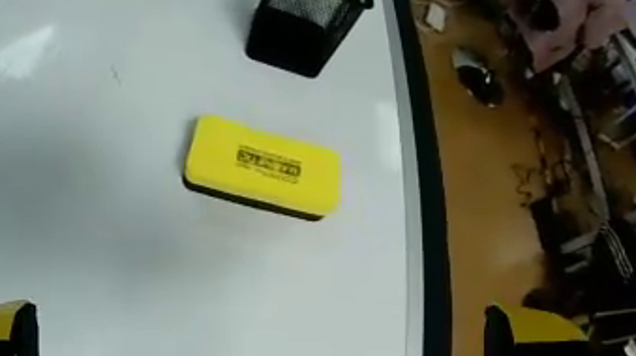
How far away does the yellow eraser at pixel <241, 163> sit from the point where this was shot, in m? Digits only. 0.267
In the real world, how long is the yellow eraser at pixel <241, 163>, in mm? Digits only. 107
